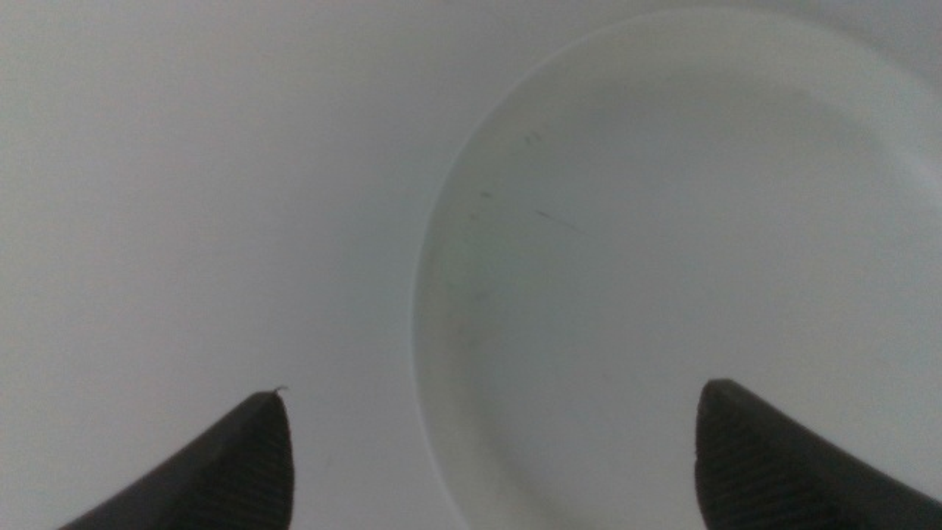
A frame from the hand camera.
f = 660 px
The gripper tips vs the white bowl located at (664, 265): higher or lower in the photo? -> Lower.
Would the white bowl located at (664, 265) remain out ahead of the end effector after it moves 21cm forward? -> Nope.
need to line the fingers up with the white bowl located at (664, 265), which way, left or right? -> Right.
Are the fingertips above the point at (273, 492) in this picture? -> Yep.
